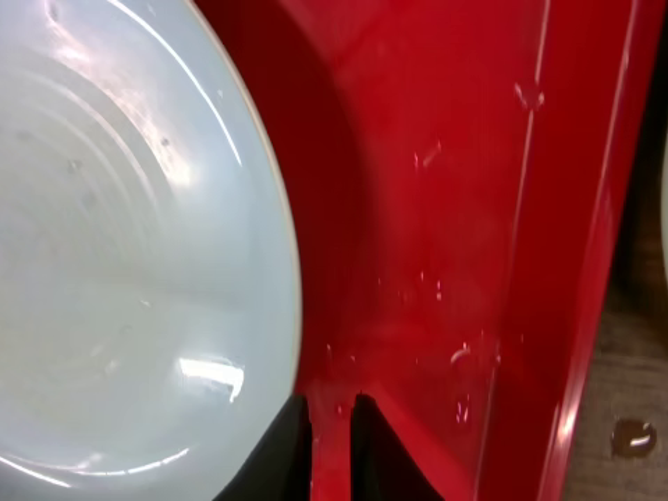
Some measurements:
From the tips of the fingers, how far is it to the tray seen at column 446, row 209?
About 2.1 inches.
